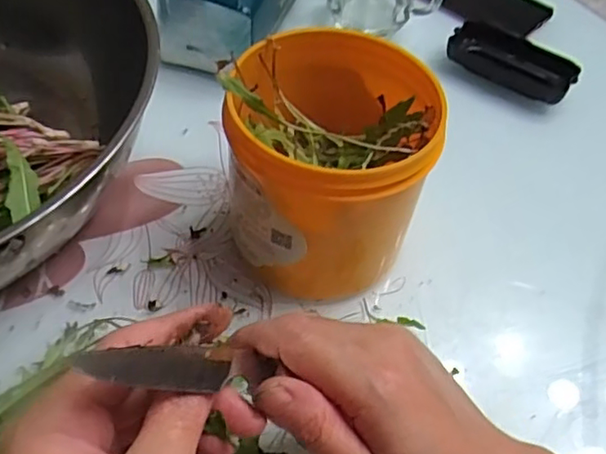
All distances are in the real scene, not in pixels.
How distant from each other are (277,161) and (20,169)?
0.587 feet

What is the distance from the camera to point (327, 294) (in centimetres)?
39.3

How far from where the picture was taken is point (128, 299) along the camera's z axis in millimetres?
384

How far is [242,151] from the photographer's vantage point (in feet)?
1.051

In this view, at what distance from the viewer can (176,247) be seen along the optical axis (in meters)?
0.411

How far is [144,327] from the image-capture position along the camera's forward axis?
0.751 feet

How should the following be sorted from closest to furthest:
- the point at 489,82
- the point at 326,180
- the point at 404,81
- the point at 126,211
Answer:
1. the point at 326,180
2. the point at 404,81
3. the point at 126,211
4. the point at 489,82

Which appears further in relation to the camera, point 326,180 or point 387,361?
point 326,180

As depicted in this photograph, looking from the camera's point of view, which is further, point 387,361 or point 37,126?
point 37,126

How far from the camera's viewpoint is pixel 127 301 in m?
0.383

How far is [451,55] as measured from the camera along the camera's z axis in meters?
0.553

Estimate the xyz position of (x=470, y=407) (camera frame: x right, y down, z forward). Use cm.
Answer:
(7.5, 8.1, 27.3)

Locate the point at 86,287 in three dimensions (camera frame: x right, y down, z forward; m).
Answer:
(-0.137, 0.039, 0.387)

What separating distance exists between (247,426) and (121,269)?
200 millimetres

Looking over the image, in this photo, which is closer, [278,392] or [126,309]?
[278,392]

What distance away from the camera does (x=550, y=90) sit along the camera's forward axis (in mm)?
530

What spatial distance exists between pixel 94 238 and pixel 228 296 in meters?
0.104

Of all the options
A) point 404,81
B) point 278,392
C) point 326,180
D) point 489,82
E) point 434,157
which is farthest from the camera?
point 489,82

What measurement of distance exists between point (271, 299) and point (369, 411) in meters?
0.170

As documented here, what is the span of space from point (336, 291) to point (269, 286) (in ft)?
0.143

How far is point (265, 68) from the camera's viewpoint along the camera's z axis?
0.369m

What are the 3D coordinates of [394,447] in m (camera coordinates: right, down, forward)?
(0.034, 0.083, 0.229)
